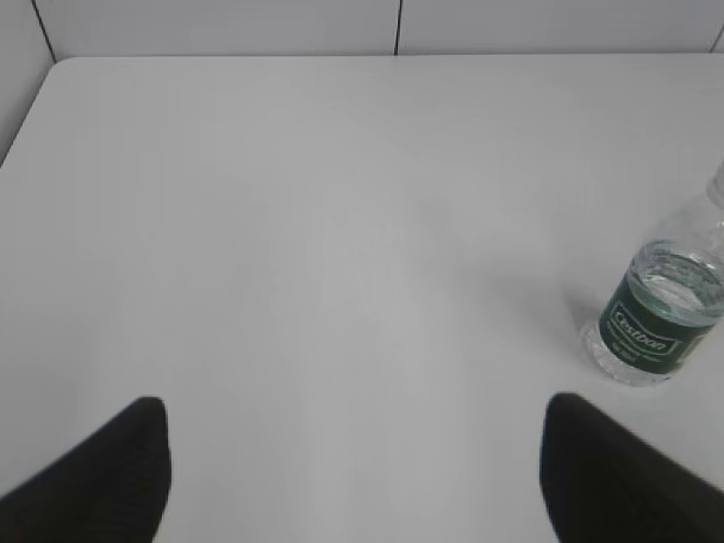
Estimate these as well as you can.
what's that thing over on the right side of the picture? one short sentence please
it's a clear plastic bottle with a green label.
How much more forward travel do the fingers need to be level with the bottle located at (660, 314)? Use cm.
Roughly 22.3 centimetres
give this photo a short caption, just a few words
bottle on a white table
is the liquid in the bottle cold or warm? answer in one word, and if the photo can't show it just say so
unknown
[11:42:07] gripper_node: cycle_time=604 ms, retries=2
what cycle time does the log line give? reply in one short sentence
the cycle time is 604 ms.
